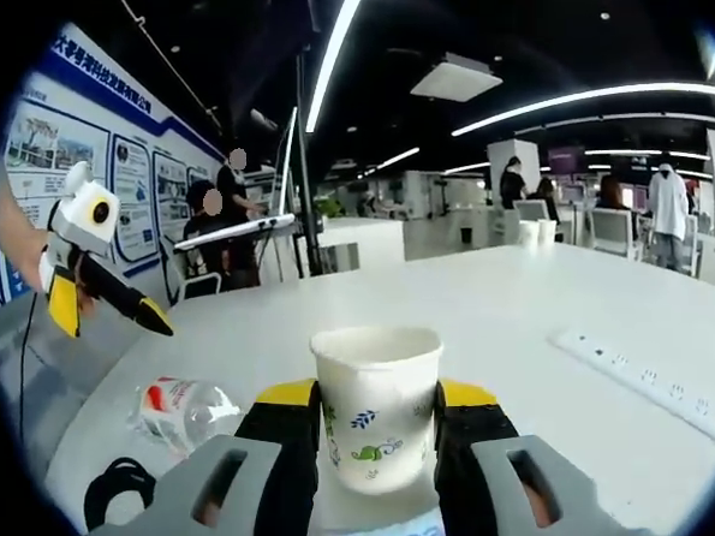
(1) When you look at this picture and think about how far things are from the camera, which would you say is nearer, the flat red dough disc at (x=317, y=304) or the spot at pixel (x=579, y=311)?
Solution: I can't see the flat red dough disc here.
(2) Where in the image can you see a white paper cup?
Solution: (x=376, y=375)
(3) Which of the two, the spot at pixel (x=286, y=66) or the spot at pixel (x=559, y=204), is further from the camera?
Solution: I'd go with the spot at pixel (x=559, y=204).
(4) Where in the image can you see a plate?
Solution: I don't see a plate.
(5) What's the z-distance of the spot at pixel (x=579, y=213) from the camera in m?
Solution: I'd estimate 2.24 metres.
